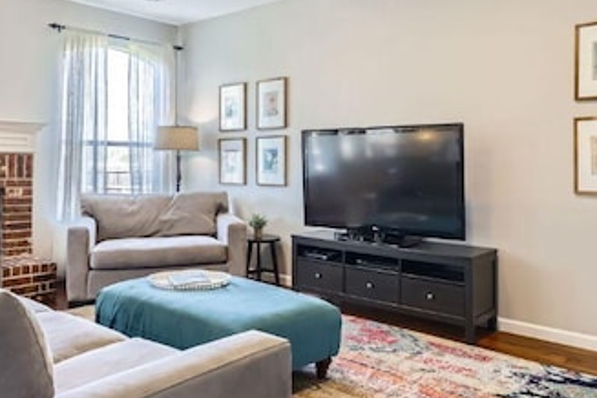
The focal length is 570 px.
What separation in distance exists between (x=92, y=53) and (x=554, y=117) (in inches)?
152

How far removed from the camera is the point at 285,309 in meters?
2.81

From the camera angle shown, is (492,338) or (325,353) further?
(492,338)

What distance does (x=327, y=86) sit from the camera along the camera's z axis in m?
4.76

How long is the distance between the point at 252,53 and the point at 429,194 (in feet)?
7.63

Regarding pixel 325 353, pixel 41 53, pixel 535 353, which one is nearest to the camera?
pixel 325 353

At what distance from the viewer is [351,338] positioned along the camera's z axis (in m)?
3.65

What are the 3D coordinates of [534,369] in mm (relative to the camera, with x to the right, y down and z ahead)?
(1251, 905, 3235)

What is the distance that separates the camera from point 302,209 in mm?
5001

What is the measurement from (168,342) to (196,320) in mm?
201

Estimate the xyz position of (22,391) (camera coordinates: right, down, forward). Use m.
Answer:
(-0.52, 0.36, 1.08)

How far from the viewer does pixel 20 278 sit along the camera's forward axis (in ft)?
14.5

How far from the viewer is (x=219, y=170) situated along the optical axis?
18.6 feet

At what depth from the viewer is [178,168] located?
597 cm

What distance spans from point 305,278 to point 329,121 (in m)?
1.30

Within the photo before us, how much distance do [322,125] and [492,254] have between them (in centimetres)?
174

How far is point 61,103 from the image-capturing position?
492cm

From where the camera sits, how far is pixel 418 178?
12.9 feet

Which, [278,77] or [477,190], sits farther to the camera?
[278,77]

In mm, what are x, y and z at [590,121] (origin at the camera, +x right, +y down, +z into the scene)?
(1724, -469, 3510)

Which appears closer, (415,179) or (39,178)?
(415,179)

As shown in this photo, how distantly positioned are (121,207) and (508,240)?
120 inches

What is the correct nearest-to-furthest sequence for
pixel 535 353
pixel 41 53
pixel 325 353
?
pixel 325 353, pixel 535 353, pixel 41 53
